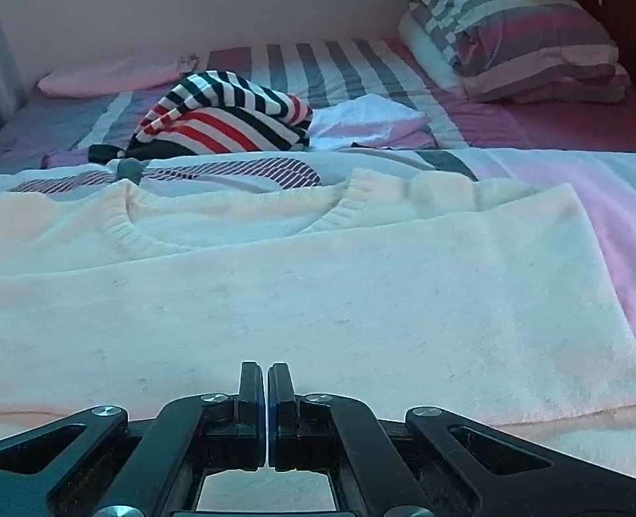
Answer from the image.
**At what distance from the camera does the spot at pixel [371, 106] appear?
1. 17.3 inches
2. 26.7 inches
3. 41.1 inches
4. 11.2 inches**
3

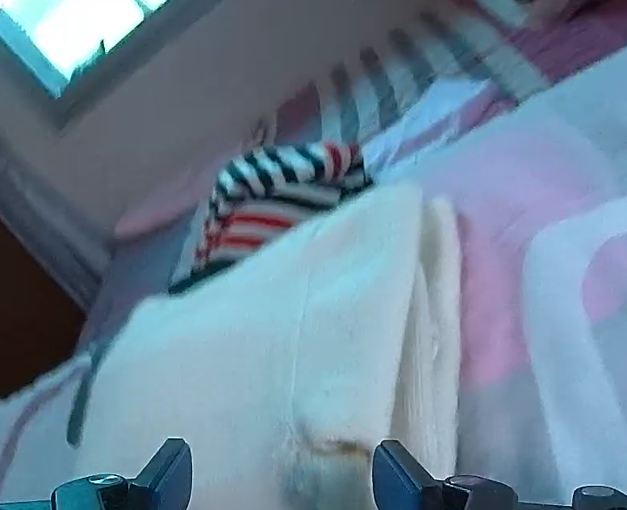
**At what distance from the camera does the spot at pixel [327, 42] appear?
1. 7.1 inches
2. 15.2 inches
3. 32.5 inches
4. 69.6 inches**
4

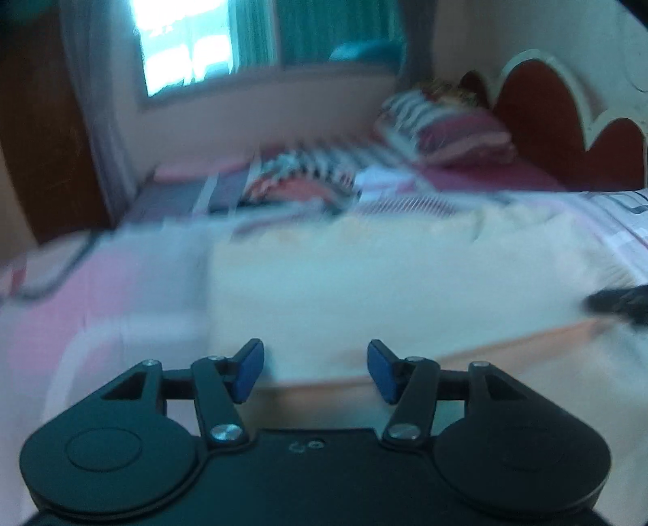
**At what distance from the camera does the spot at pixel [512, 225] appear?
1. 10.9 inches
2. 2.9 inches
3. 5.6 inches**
1

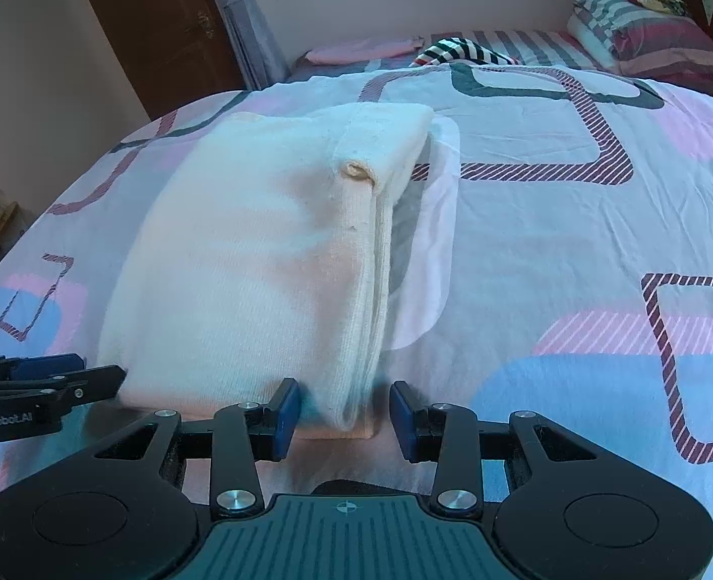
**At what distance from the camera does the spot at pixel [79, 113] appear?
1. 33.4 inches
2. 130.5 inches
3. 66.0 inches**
3

